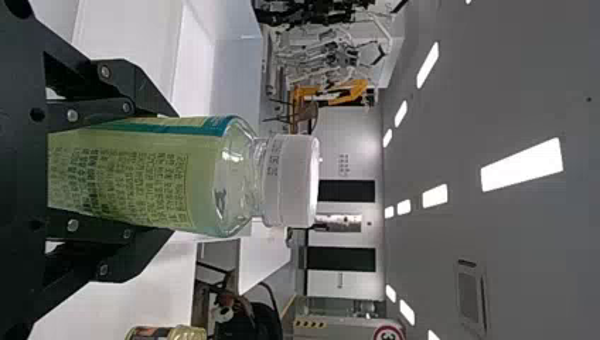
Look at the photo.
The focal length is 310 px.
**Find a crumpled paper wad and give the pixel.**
no crumpled paper wad visible

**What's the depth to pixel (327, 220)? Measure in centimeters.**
~701.9 cm

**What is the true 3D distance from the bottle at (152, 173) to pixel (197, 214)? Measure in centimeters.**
~2.3 cm

